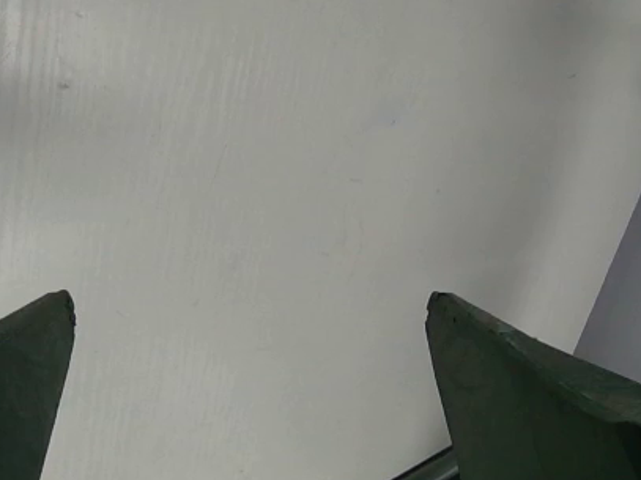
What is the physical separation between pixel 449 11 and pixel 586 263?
42.5cm

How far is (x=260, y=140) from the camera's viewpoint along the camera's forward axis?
0.270 metres

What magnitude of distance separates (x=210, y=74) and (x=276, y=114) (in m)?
0.042

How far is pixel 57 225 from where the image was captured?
213mm

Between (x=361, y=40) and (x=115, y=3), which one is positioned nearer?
(x=115, y=3)

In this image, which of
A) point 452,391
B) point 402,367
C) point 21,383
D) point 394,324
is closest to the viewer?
point 21,383

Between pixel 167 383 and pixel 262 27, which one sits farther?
pixel 167 383

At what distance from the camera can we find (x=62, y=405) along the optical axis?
24.7 cm

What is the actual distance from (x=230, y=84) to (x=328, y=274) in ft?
0.447

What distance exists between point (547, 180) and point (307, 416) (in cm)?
27.5

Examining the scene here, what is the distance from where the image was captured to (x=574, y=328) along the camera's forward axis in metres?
0.737

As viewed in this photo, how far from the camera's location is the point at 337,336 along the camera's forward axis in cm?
37.9

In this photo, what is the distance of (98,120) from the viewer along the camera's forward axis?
0.210 meters

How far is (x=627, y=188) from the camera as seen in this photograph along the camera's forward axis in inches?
26.52

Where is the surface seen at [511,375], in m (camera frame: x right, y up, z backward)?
(0.031, -0.022, -0.105)

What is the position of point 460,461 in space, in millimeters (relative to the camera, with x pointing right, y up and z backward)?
(28, -45, -130)

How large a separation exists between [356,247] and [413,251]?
2.43 inches

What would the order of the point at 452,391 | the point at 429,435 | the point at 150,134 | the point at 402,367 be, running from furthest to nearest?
the point at 429,435
the point at 402,367
the point at 150,134
the point at 452,391

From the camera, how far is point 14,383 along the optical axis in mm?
109

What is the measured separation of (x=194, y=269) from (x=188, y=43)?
0.098 m

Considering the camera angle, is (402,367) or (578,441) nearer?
(578,441)

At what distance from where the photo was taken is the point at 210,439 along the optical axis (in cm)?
32.9

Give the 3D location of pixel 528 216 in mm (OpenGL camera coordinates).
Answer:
(166, 19, -516)
